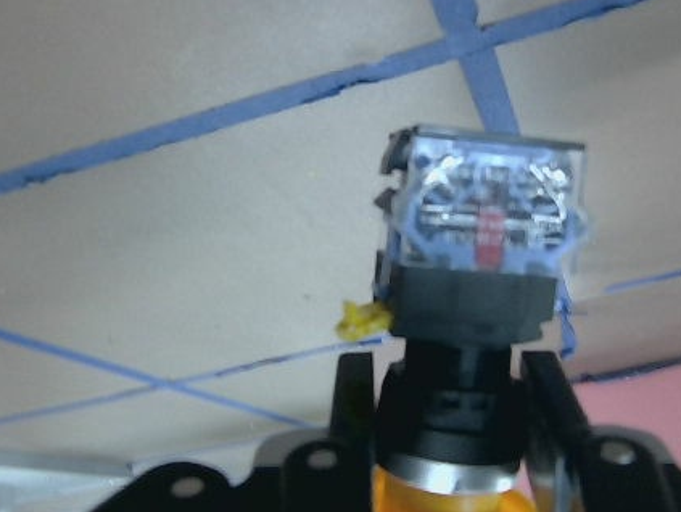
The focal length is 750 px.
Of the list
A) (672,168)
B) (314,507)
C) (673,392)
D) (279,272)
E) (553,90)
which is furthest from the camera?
(673,392)

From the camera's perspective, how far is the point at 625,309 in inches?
16.99

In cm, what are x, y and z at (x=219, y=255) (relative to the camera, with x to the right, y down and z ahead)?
(-4.6, -0.1, 29.4)

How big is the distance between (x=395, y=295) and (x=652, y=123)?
0.14 meters

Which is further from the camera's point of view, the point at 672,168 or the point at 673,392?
the point at 673,392

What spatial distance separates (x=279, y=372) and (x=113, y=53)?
1.015ft

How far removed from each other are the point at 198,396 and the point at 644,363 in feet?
1.10

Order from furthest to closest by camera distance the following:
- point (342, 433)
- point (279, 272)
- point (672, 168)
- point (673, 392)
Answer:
point (673, 392) > point (279, 272) > point (672, 168) > point (342, 433)

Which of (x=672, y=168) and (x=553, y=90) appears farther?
(x=672, y=168)

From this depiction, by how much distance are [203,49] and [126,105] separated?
3.1cm

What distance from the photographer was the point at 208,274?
310 millimetres

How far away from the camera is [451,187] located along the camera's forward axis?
138 mm

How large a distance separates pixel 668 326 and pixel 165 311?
1.046ft

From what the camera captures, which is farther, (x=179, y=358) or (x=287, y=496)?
(x=179, y=358)

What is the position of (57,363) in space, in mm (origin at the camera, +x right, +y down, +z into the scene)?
(-141, 53, 391)

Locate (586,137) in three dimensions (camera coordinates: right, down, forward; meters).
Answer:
(0.081, -0.039, 0.240)

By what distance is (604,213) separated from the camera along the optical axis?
0.980ft

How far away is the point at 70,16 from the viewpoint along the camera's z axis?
0.547 ft

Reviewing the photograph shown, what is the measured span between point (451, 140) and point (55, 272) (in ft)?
0.65

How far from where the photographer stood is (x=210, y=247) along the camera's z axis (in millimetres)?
285

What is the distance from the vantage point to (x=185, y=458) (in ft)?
2.20

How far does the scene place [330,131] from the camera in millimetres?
220

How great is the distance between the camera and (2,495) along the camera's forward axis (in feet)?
2.06
